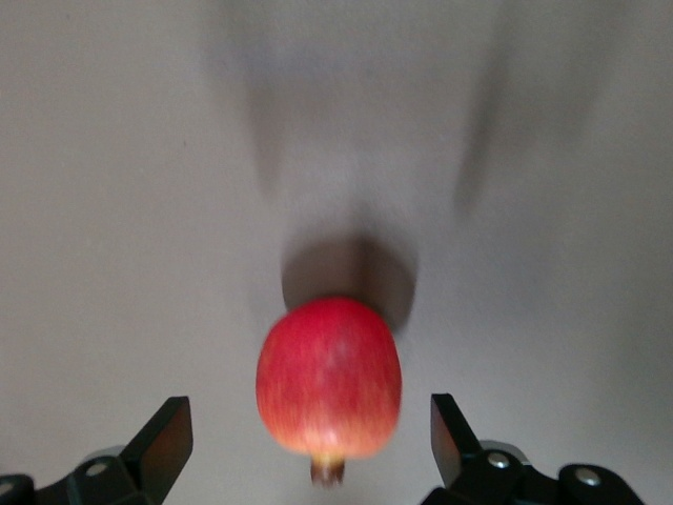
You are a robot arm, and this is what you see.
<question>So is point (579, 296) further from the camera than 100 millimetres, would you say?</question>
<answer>yes</answer>
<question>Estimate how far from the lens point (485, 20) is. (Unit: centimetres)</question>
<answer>Close to 14.9 centimetres.</answer>
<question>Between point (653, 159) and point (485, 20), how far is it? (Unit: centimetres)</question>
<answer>roughly 9.1 centimetres</answer>
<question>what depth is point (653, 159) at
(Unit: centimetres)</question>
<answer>Point (653, 159) sits about 16.6 centimetres away.</answer>
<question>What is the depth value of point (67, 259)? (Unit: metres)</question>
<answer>Its depth is about 0.242 metres.</answer>
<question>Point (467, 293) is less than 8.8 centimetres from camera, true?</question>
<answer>no</answer>
